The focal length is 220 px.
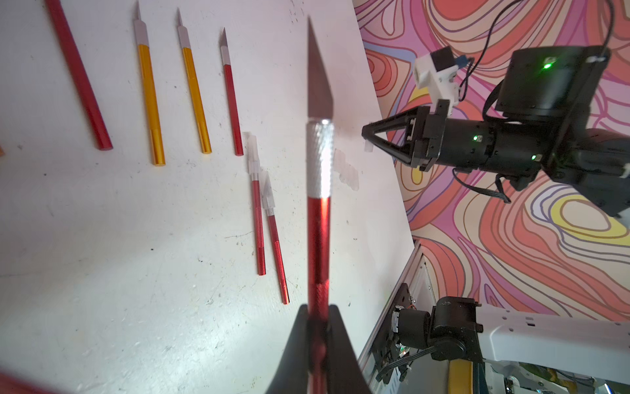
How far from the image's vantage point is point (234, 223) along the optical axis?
219mm

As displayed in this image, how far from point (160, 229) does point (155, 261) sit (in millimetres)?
22

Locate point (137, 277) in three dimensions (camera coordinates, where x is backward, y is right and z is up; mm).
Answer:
(-155, -126, -55)

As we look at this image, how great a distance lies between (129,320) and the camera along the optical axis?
14.8cm

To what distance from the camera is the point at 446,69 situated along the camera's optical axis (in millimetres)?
284

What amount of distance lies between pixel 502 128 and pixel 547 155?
0.050 meters

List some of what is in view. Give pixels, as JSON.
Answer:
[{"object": "bare-bladed red carving knife", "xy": [318, 231]}]

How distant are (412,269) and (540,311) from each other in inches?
12.64

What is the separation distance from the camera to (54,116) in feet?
0.450

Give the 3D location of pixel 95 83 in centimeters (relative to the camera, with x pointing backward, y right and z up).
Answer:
(-15.5, -15.5, 7.3)

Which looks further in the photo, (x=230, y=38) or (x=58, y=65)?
(x=230, y=38)

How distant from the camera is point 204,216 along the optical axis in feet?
0.647

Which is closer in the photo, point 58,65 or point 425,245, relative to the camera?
point 58,65

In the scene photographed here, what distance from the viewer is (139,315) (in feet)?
0.499

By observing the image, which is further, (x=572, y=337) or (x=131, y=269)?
(x=572, y=337)

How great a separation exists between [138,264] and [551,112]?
15.42 inches

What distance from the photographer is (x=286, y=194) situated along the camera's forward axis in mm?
283

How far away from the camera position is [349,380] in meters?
0.059
